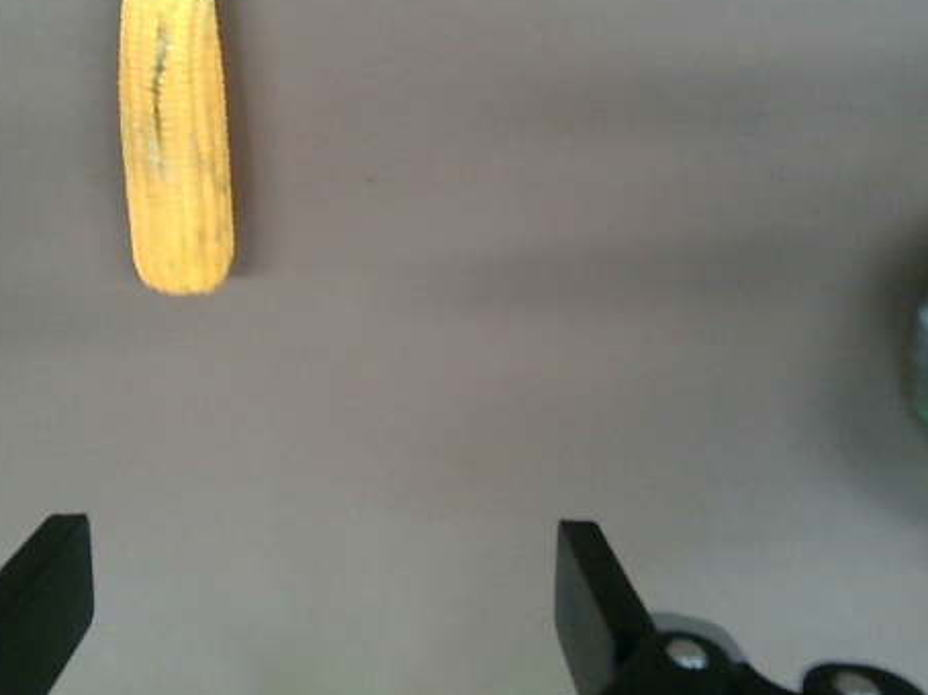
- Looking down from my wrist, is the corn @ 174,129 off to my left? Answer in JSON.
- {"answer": true}
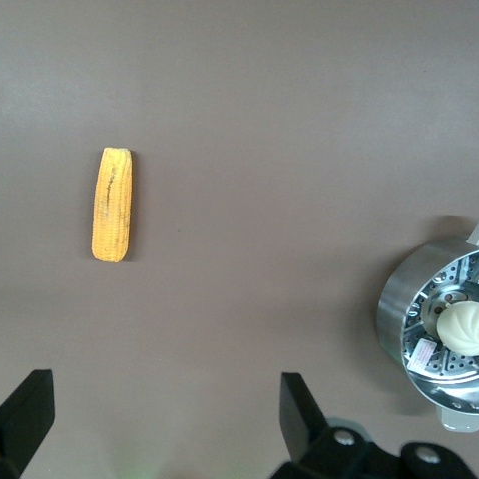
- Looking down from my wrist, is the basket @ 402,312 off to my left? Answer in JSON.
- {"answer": false}
